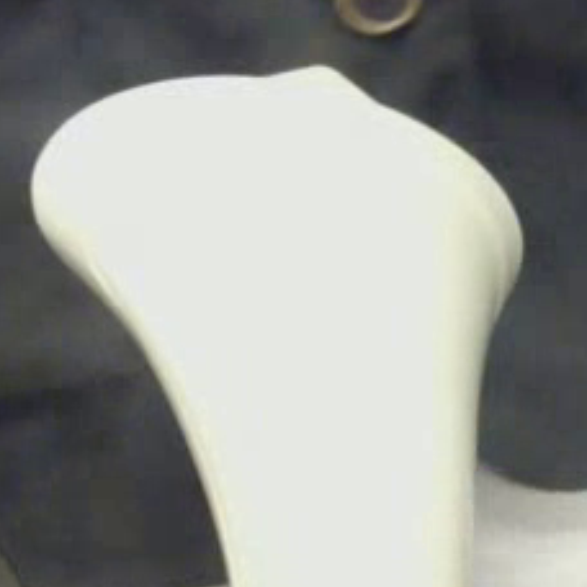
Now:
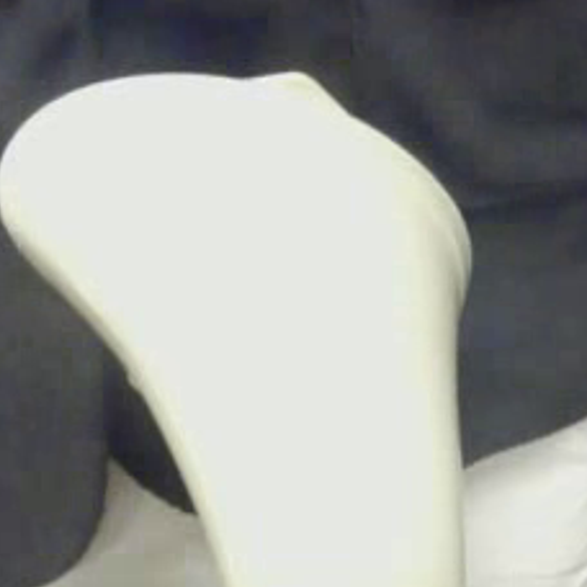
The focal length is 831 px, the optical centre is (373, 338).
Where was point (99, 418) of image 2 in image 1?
hidden
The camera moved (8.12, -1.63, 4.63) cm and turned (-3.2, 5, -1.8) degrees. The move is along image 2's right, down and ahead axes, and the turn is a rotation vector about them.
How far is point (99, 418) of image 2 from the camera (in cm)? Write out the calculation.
Same point in image 1: hidden, so can't triangulate
Depth ≈ 21.8 cm
